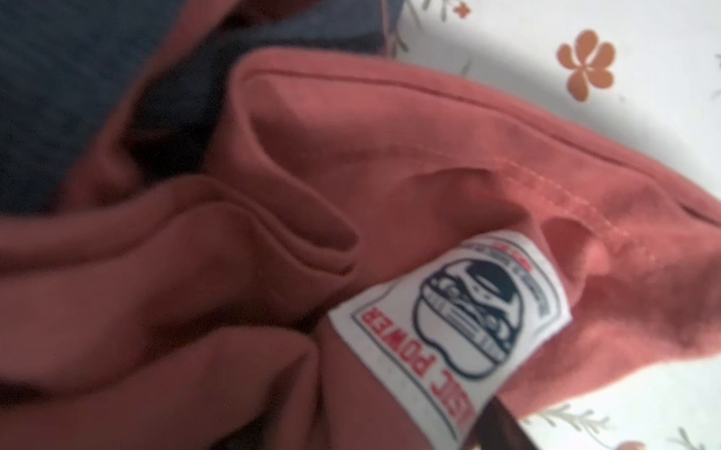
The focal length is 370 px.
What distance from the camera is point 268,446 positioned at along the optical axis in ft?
0.26

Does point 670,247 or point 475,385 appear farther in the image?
point 670,247

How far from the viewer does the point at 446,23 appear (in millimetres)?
98

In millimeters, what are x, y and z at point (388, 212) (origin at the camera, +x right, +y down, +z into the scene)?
(7, -3, 94)

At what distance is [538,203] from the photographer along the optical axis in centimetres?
9.4

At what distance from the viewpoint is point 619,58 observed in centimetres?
9.6

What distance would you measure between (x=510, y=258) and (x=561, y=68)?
54 mm

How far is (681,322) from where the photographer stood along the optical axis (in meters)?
0.10

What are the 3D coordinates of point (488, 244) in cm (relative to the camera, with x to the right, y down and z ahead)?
(2.9, 0.4, 8.4)

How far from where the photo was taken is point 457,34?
9.8 cm

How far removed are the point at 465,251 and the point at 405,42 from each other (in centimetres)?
5.5

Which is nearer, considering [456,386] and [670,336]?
[456,386]

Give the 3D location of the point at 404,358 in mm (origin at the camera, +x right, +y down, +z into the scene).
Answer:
(9, 24, 73)

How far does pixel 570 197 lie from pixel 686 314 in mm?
44

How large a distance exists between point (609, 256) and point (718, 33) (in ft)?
0.21

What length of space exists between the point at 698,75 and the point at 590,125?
3.2cm

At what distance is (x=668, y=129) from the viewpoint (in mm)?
97

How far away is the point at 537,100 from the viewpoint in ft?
0.32

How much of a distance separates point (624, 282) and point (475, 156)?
2.10 inches

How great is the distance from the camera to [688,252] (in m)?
0.10

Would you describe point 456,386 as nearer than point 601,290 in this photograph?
Yes
